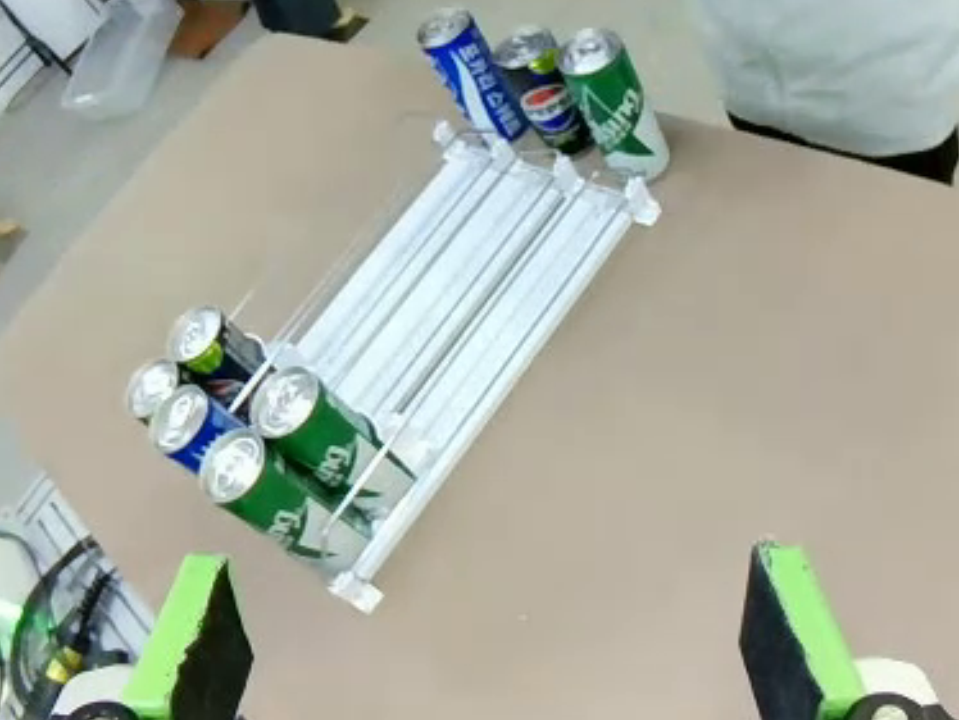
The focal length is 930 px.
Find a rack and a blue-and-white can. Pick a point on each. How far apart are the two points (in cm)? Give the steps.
Rack: pixel (442, 303), depth ≈ 76.2 cm
Blue-and-white can: pixel (452, 42), depth ≈ 76.9 cm
Offset in the image plane ≈ 22.0 cm
Depth offset = 76.9 − 76.2 = 0.7 cm
Total distance = √(offset in the image plane² + depth offset²) = √(22.0² + 0.7²) = 22.0 cm
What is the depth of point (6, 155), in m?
3.681
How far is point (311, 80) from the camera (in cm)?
107.9
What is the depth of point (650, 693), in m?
0.515
